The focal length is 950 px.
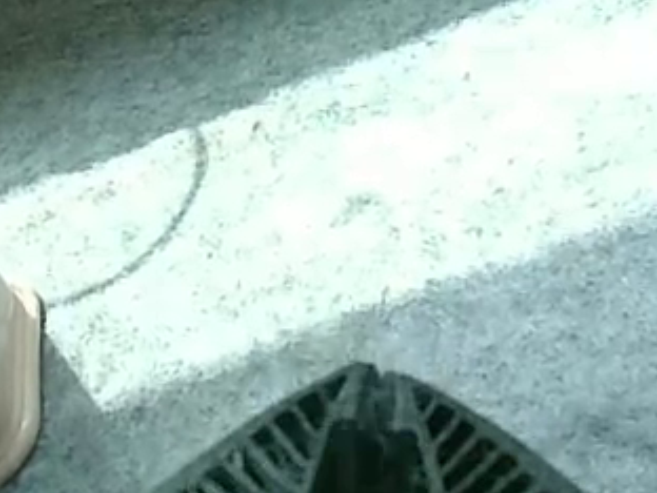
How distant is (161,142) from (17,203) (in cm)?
4.9

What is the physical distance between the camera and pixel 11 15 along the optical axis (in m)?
0.400

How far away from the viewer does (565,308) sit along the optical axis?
243 millimetres

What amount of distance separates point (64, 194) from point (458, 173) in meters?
0.130

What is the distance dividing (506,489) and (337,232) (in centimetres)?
18.1

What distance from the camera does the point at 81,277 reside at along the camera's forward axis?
0.296 m

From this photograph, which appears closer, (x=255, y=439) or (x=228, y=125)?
(x=255, y=439)

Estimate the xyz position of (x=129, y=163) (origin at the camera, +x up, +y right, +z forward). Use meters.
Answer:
(0.028, -0.065, 0.323)

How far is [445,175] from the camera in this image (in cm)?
28.3

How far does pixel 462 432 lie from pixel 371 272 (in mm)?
155

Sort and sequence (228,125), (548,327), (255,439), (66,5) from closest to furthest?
1. (255,439)
2. (548,327)
3. (228,125)
4. (66,5)

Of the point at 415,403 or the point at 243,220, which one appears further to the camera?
the point at 243,220

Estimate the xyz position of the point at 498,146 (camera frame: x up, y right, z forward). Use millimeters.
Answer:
(31, 52, 285)

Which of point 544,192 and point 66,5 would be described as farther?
point 66,5

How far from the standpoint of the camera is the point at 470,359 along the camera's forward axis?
0.791 ft

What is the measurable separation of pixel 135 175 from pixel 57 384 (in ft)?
0.253

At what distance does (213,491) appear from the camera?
0.102m

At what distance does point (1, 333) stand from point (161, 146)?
8.5 centimetres

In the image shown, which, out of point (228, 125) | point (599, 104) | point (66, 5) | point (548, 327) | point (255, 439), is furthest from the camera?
point (66, 5)

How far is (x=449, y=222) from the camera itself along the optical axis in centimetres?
27.2

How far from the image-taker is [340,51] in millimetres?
333

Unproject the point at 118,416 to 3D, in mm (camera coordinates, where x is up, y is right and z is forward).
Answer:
(-44, -54, 260)

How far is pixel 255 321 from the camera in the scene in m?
0.268
